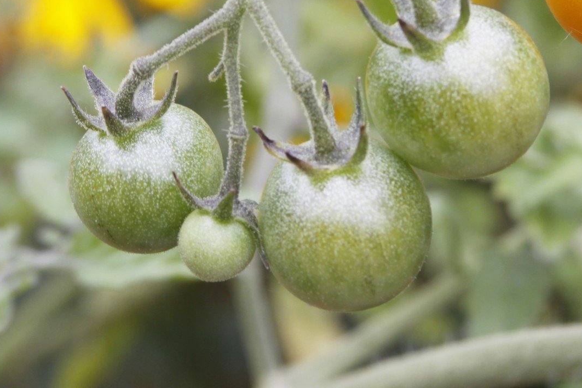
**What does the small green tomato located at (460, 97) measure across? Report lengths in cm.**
2.5 cm

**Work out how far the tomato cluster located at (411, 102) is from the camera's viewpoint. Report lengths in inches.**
7.9 in

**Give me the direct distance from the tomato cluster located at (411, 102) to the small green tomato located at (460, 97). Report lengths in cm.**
0.7 cm

